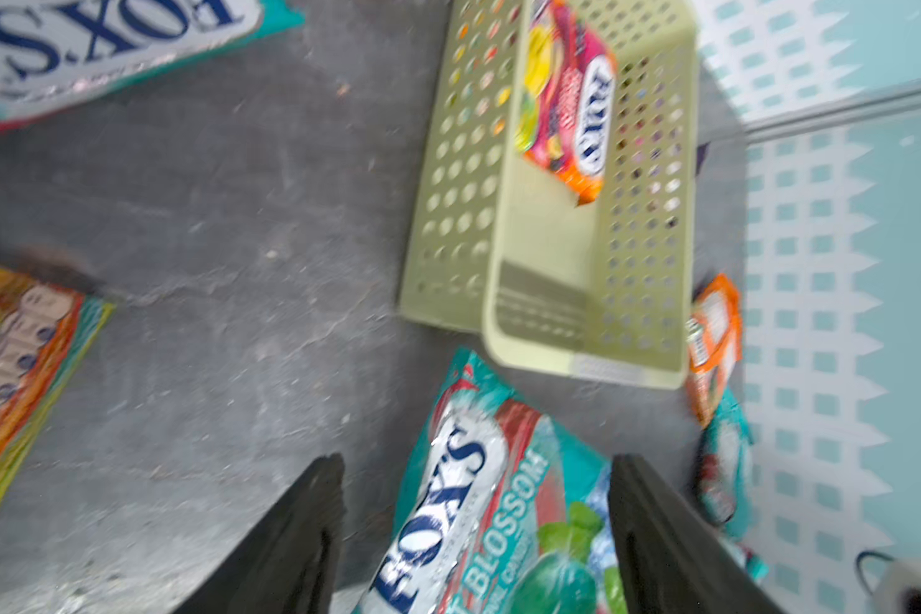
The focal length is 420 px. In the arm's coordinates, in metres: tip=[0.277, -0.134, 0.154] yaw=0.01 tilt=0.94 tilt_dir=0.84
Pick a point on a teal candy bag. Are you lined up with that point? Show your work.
Teal candy bag: pixel (500, 555)
Going straight down, the gripper lands at: (273, 403)
Error right in the image: about 0.069 m
Error up in the image: about -0.056 m
Image right, in the arm's axes = (cos(yaw), sin(yaw)) = (cos(0.01), sin(0.01)) = (1.000, 0.010)
Image up, in the arm's axes = (-sin(yaw), cos(yaw)) = (-0.010, 1.000)
Move = error right * image right + error up * image up = 0.069 * (1.000, 0.010) + (-0.056) * (-0.010, 1.000) = (0.070, -0.055) m
Target = tip + move = (0.277, -0.134) + (0.070, -0.055) = (0.347, -0.189) m
Distance to move = sqrt(0.070^2 + (-0.055)^2) = 0.089 m
Lined up (within 0.02 m)? 0.089 >= 0.02, so no
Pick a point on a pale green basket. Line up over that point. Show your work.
Pale green basket: pixel (559, 277)
Going straight down, the gripper lands at: (273, 403)
Error right in the image: about 0.214 m
Error up in the image: about 0.068 m
Image right, in the arm's axes = (cos(yaw), sin(yaw)) = (cos(0.01), sin(0.01)) = (1.000, 0.010)
Image up, in the arm's axes = (-sin(yaw), cos(yaw)) = (-0.010, 1.000)
Move = error right * image right + error up * image up = 0.214 * (1.000, 0.010) + 0.068 * (-0.010, 1.000) = (0.213, 0.070) m
Target = tip + move = (0.277, -0.134) + (0.213, 0.070) = (0.490, -0.064) m
Distance to move = sqrt(0.213^2 + 0.070^2) = 0.224 m
Lined up to begin with (within 0.02 m)? 0.224 >= 0.02, so no
